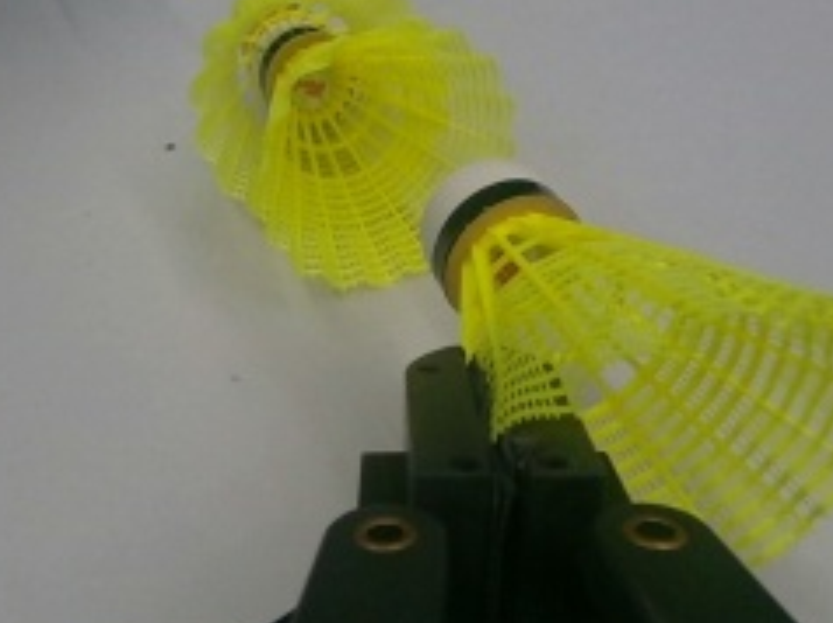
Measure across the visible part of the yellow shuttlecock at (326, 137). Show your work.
Real span ≈ 6.2 cm
Edges: (265, 222), (413, 18)
Span in pixels = √((413 − 265)² + (222 − 18)²) = 252 px
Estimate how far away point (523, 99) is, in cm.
25.2
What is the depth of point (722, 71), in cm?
27.0
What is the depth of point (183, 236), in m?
0.205
